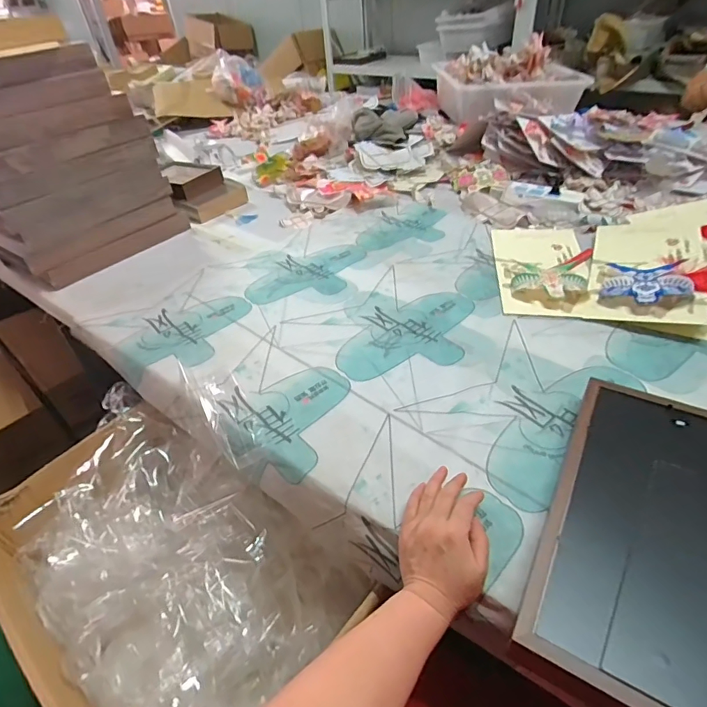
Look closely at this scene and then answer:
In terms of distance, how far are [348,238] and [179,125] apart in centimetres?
140.8

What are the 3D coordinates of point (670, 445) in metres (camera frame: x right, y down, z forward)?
(0.357, 0.104, 0.493)

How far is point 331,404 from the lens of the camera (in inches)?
25.14

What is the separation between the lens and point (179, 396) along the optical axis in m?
0.679

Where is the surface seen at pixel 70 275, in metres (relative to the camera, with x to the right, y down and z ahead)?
(-0.623, -0.173, 0.965)

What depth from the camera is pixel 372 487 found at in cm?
52.7

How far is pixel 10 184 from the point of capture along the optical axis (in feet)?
2.748

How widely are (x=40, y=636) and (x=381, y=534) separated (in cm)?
44.8

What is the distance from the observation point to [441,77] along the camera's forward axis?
1.732m

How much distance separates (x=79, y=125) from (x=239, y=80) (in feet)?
4.363

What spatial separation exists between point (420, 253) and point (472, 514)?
0.659 m

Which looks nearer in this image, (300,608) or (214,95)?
(300,608)

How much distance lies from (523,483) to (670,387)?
283 mm

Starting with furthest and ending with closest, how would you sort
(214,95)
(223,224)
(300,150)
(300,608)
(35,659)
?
1. (214,95)
2. (300,150)
3. (223,224)
4. (300,608)
5. (35,659)

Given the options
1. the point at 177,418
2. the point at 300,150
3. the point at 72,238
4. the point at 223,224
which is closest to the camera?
the point at 177,418

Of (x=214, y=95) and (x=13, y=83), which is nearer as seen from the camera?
(x=13, y=83)

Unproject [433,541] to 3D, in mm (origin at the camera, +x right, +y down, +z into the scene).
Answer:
(79, 187, 435)

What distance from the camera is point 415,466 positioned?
549mm

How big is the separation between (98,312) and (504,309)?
784 mm

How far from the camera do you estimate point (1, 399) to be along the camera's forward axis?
3.828 feet

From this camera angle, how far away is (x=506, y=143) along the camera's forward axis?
1247mm

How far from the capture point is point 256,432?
1.980ft

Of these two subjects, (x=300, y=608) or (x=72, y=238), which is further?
(x=72, y=238)
